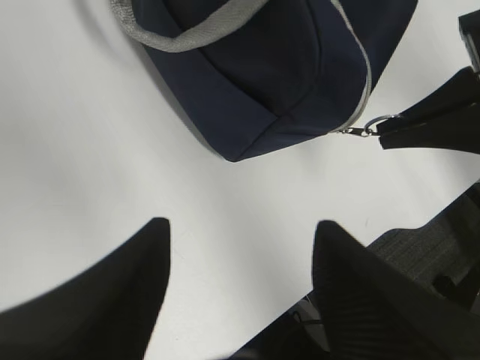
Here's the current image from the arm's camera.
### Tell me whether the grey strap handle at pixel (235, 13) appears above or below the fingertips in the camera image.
above

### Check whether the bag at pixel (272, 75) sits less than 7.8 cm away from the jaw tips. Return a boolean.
false

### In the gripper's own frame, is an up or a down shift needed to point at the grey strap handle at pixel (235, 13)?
up

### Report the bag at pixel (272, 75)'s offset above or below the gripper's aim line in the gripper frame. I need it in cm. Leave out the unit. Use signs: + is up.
4.6

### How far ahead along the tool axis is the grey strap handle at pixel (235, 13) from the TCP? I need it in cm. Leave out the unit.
13.9

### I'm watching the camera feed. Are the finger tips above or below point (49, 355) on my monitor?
above

